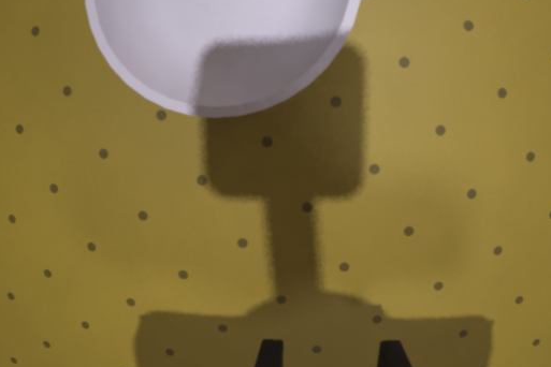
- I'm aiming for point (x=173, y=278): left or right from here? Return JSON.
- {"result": "left"}
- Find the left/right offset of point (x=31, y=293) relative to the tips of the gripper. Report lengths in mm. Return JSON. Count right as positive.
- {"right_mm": -116}
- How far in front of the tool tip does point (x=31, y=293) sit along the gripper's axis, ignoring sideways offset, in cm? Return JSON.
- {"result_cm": 3.2}
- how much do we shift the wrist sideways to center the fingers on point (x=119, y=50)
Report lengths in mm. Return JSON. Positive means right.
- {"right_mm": -61}
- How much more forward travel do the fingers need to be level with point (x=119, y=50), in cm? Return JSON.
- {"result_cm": 1.6}
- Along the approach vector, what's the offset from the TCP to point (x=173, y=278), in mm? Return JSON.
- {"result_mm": 32}
